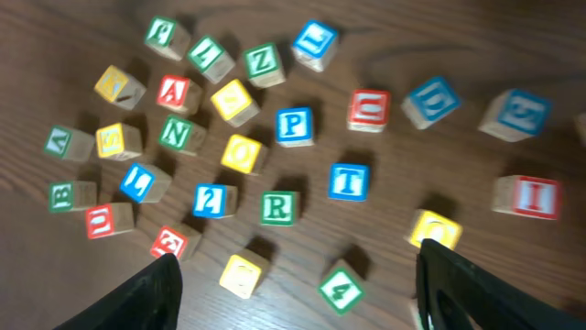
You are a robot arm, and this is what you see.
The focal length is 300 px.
Q: If this photo were rotated 90 degrees counterclockwise, would the yellow end cube at pixel [113, 82] end up above or below the yellow block at pixel [231, 99]?
A: below
Q: If the image were flipped top-to-bottom, would the yellow block at pixel [231, 99] lie to the left or right of the red-lettered cube at pixel [371, 101]?
A: left
Q: After mirroring the image left-to-right, would the yellow end cube at pixel [113, 82] sit to the left or right of the red-lettered cube at pixel [371, 101]?
A: right
